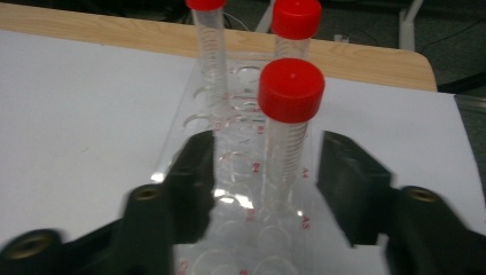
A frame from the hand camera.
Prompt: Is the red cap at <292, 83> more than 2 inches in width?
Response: no

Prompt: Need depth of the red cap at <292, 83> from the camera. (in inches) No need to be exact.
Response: about 3 inches

